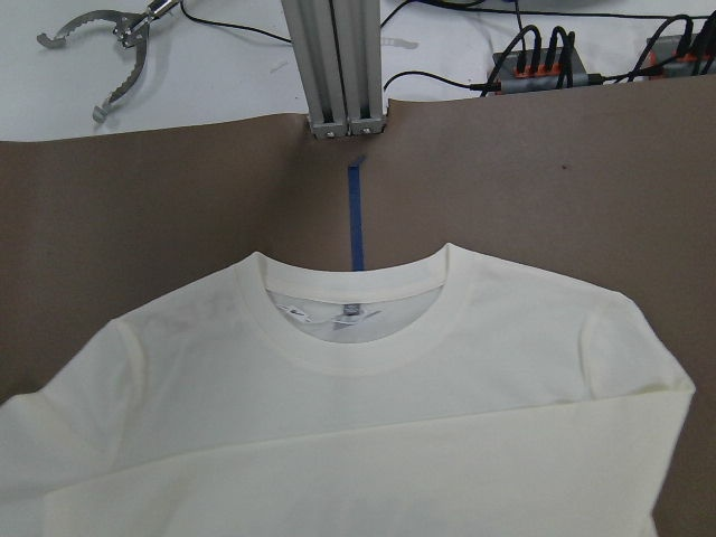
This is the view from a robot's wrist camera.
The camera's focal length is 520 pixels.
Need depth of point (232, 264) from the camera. 0.449 m
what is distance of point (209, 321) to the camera 0.435 m
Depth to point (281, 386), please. 0.416 m
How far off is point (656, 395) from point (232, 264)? 0.356 m
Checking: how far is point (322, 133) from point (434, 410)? 0.257 m
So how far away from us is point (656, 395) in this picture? 0.396 m
